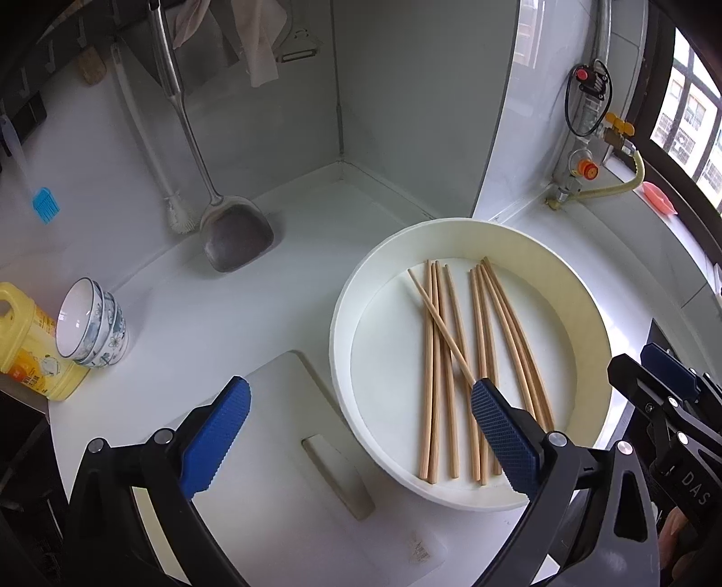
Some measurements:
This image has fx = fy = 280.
From where the picture was taken, the surface at (286, 421) is about 243 mm away.
The range from the camera to the surface at (164, 284) is 352 mm.
Measured from the camera, the surface at (281, 88) is 283 mm away.
Out of the surface at (257, 116) and the surface at (506, 393), closest to the camera is the surface at (506, 393).
The estimated depth of the surface at (201, 265) from the camera is 366 mm.
The surface at (349, 264) has a depth from the camera of 356 mm.
